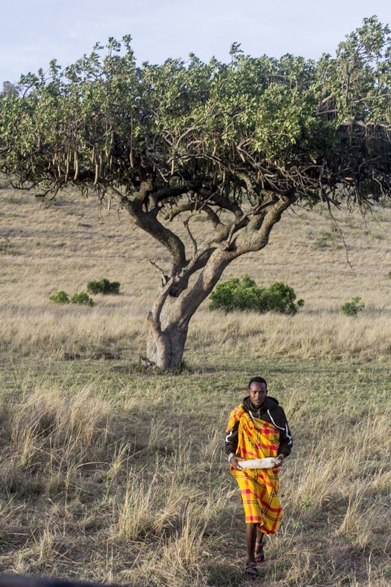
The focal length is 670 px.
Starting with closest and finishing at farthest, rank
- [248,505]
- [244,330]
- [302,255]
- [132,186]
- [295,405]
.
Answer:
[248,505] → [295,405] → [132,186] → [244,330] → [302,255]

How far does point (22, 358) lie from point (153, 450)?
21.5 ft

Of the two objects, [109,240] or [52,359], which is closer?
[52,359]

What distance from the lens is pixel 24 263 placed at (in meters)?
37.1

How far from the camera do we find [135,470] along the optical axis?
6.43m

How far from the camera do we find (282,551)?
16.1ft

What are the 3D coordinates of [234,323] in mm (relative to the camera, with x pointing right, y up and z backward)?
(989, -756, -17047)

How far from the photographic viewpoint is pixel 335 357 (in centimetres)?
1435

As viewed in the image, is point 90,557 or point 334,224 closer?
point 90,557

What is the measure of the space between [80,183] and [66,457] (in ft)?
24.3

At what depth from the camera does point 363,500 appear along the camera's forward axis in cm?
588

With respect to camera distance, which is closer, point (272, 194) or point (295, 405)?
point (295, 405)

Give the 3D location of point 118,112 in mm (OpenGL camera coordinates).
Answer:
(-1235, 2896, -10688)

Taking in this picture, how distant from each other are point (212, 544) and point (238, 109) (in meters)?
6.87

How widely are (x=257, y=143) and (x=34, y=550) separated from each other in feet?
21.2

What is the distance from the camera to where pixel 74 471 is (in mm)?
6129

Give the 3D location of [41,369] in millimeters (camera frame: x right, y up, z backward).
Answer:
(-2744, -1342, -11891)

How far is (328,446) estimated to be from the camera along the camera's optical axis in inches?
290

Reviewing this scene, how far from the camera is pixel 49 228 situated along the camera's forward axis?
157 feet

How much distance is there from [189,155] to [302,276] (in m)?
28.8

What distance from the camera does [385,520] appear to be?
5.52 meters

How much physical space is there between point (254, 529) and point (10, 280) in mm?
29373

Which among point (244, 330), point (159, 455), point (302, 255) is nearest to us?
point (159, 455)
